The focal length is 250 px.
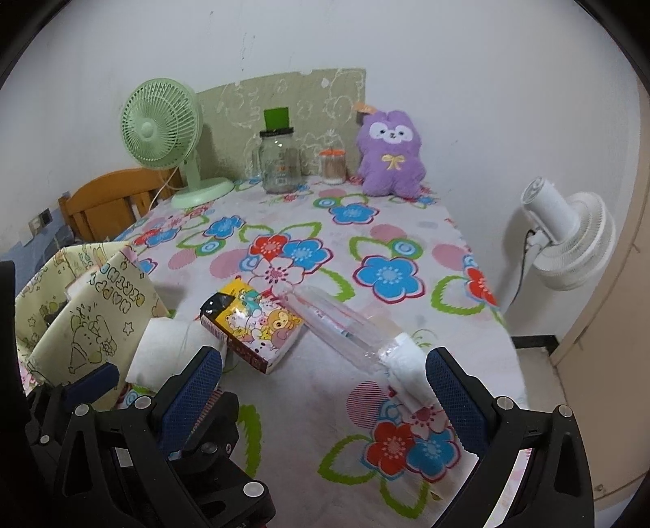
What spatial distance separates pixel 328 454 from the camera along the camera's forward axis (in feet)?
0.441

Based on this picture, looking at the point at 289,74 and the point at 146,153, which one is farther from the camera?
the point at 289,74

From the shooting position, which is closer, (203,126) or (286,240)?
(286,240)

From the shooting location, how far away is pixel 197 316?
0.784 ft

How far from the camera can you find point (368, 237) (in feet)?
1.119

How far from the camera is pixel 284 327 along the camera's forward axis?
0.190 meters

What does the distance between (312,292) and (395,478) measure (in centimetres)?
16.7

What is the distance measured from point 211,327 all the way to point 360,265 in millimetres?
181

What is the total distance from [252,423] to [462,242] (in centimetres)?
35.1

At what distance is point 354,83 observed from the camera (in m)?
0.448

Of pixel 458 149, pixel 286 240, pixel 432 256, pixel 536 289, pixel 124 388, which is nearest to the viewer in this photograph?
pixel 124 388

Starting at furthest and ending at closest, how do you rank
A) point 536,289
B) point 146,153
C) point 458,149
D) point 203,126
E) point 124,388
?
point 536,289 → point 203,126 → point 458,149 → point 146,153 → point 124,388

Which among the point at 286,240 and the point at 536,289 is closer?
the point at 286,240

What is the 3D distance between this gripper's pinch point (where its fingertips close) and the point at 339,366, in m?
0.070

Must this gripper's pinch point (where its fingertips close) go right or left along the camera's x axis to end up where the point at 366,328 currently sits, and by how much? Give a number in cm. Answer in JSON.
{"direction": "right", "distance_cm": 3.5}

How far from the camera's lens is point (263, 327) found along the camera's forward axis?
187 millimetres

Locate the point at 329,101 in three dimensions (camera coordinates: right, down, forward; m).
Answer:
(0.015, -0.420, 0.486)

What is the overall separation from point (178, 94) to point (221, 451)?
54.7 centimetres

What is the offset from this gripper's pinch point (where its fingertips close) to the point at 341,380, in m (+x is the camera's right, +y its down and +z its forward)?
(0.013, 0.041, 0.050)

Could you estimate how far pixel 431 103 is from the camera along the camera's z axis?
44.2 centimetres

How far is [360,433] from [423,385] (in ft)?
0.178

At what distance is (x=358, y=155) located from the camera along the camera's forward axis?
561mm

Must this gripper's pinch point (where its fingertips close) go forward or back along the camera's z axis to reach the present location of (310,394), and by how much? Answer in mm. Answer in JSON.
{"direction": "forward", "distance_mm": 42}

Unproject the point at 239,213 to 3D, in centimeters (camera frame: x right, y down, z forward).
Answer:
(-15.7, -12.1, 44.1)

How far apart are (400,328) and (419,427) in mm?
86

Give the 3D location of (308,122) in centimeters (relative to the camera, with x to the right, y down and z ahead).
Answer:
(-3.6, -38.1, 52.6)

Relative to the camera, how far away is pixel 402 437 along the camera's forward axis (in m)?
0.139
